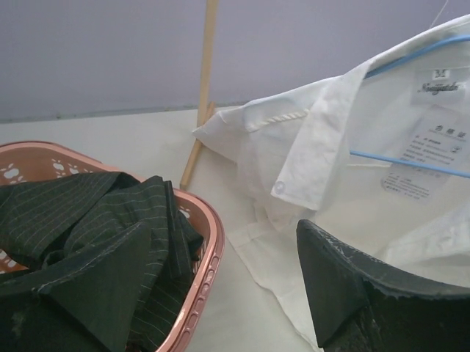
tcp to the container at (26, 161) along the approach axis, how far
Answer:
Approx. 17.0 cm
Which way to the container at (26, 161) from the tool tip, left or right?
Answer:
Left
